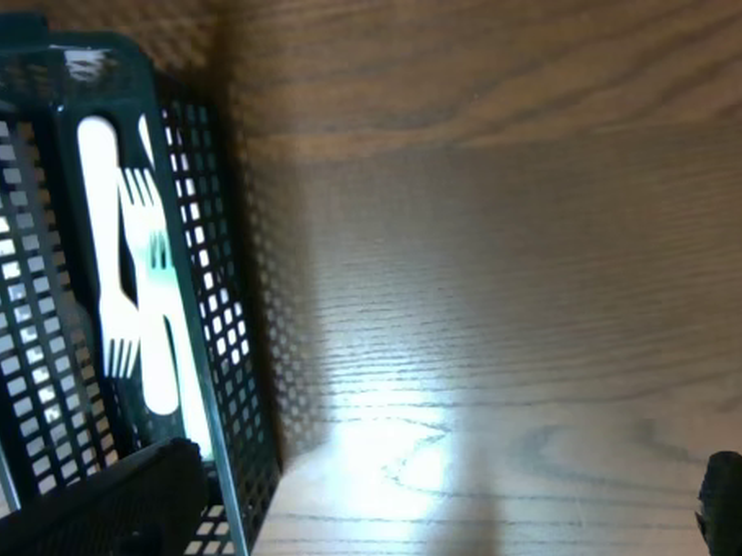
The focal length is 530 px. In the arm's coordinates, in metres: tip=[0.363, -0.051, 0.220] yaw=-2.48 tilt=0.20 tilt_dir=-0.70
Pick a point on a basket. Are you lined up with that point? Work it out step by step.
Basket: pixel (25, 79)
Spot straight below the gripper: (466, 261)
Error right in the picture ≈ -0.214 m
Error up in the picture ≈ 0.096 m
Picture right, in the arm's axes = (cos(yaw), sin(yaw)) = (cos(-2.48), sin(-2.48)) = (-0.789, -0.614)
Picture up, in the arm's axes = (-sin(yaw), cos(yaw)) = (0.614, -0.789)
Move = error right × picture right + error up × picture up = -0.214 × (-0.789, -0.614) + 0.096 × (0.614, -0.789) = (0.228, 0.056) m
Goal = tip + move = (0.363, -0.051) + (0.228, 0.056) = (0.591, 0.005) m
Length of the move = √(0.228² + 0.056²) = 0.235 m
Lined up (within 0.02 m)? 0.235 ≥ 0.02, so no
